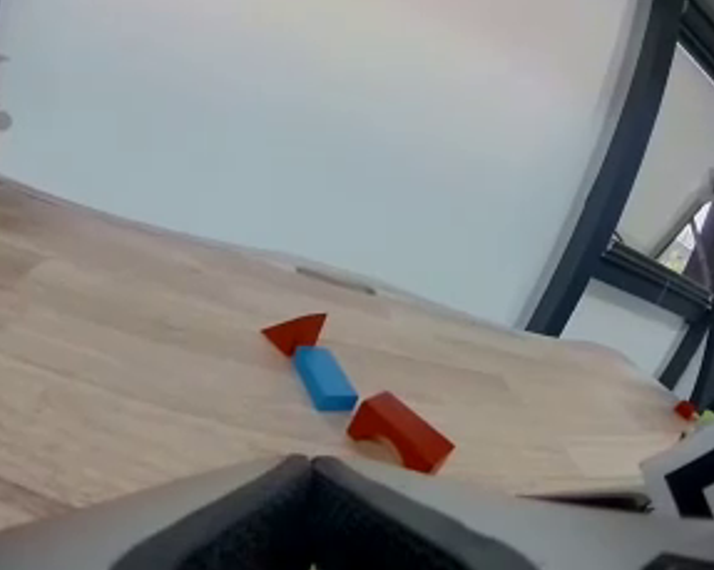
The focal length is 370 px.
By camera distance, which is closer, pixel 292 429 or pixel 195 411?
pixel 195 411

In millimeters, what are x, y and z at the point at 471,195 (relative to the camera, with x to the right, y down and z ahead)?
(290, -222, 921)

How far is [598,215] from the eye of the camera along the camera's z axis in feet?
3.056

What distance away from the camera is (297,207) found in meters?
0.834

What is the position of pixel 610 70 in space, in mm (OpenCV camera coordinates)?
(726, -577, 875)

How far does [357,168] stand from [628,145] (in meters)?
0.738

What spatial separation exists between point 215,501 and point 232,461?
12.4cm

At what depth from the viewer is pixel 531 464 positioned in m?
0.289

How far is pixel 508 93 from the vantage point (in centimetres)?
84.0

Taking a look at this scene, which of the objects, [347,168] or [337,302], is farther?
[347,168]

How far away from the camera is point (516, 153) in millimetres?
905

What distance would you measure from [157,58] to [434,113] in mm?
625

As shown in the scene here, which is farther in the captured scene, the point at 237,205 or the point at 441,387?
the point at 237,205

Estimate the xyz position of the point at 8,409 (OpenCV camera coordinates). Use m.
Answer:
(-0.176, 0.068, 0.141)

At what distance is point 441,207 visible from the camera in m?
0.916

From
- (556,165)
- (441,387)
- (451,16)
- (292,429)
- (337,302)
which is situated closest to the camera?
(292,429)

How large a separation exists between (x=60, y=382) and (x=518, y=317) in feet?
3.755

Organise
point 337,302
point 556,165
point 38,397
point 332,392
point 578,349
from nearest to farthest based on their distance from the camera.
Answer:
point 38,397
point 332,392
point 337,302
point 578,349
point 556,165

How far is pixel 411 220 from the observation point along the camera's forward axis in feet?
2.989

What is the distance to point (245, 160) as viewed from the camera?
30.14 inches

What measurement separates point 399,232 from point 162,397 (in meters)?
0.770

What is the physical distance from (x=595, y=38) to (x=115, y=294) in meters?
1.222

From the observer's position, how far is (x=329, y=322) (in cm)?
39.2
